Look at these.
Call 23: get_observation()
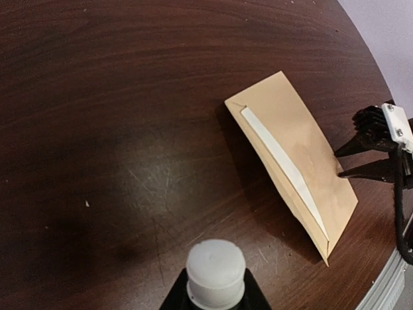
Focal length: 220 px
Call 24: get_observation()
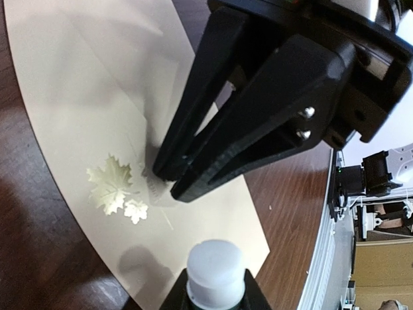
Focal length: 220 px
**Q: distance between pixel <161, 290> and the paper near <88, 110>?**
0.090 m

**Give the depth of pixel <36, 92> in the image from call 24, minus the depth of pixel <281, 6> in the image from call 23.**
-0.263 m

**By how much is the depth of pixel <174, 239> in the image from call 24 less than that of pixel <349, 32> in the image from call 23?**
0.341 m

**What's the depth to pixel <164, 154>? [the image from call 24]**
0.094 m

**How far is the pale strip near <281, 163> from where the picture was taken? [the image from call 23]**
0.229 m

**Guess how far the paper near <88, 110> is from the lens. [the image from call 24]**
0.084 m

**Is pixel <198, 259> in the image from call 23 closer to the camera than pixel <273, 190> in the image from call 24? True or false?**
true

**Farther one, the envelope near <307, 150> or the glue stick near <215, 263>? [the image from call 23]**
the envelope

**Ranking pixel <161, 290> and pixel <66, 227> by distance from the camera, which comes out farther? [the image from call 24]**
pixel <161, 290>

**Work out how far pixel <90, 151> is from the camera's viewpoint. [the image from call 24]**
0.082 m

